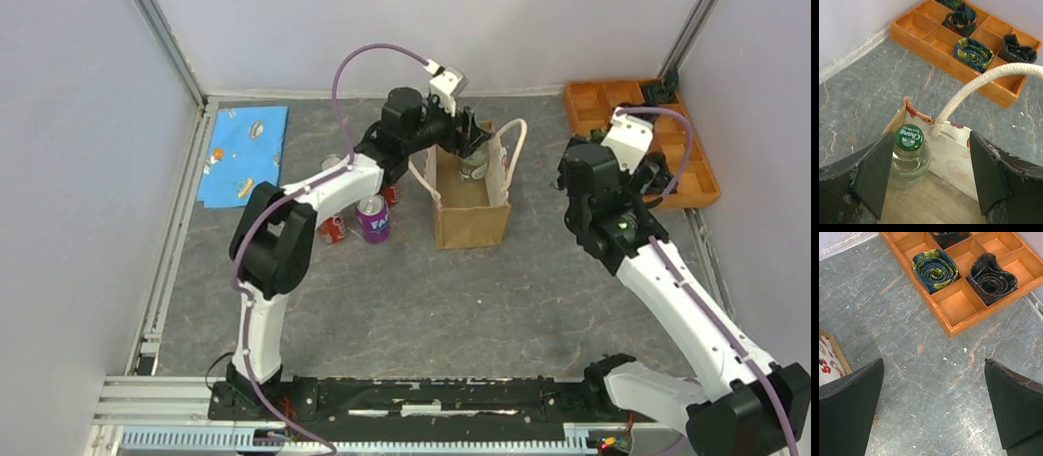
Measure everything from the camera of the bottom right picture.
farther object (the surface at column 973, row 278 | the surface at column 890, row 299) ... The surface at column 890, row 299.
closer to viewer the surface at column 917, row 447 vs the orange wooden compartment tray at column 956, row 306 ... The surface at column 917, row 447.
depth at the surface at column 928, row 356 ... 15.3 in.
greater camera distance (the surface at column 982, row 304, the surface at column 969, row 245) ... The surface at column 969, row 245.
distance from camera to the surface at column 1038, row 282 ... 15.2 in.
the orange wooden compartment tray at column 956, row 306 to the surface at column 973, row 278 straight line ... 2.8 in.
